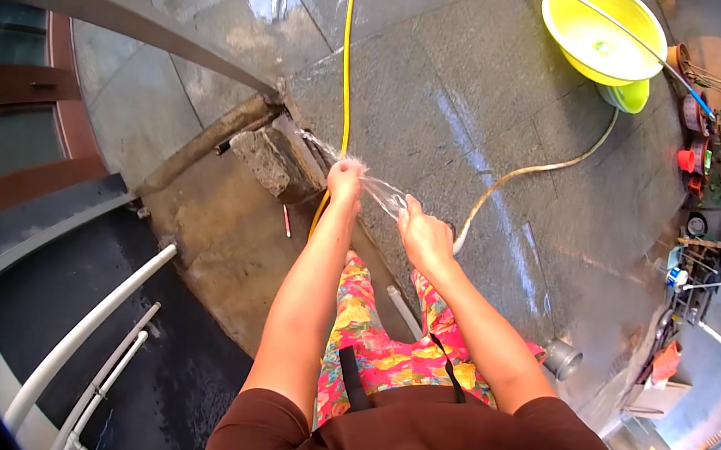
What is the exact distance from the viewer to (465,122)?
1039 mm

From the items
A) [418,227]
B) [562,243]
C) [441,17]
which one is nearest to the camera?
[418,227]

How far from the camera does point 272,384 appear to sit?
26.4 cm

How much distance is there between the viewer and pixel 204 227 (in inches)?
43.65

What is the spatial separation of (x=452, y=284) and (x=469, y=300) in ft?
0.111

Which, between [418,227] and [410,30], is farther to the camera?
[410,30]

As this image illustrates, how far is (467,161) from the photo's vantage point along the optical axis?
109.8cm

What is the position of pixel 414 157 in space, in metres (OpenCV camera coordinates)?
(0.212, -0.262, 1.076)

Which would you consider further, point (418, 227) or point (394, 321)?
point (394, 321)

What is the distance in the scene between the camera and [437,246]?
42.1 cm

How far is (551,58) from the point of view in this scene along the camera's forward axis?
0.956 meters

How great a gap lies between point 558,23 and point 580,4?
21.8 centimetres

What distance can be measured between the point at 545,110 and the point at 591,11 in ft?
2.058

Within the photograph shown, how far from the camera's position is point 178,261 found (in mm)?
1124

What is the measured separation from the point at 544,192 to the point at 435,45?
863 millimetres

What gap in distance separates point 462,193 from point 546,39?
2.978ft

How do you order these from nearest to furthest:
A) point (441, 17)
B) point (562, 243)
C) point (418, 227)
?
point (418, 227)
point (441, 17)
point (562, 243)

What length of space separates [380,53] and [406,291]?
1.002m

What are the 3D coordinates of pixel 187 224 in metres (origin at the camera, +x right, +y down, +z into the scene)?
(-0.768, 0.016, 1.091)

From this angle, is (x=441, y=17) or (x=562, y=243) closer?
(x=441, y=17)

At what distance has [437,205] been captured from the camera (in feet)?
3.755

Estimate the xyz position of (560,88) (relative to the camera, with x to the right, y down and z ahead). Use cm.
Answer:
(97.8, -64.0, 101.2)

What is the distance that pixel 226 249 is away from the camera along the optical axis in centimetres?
115.0
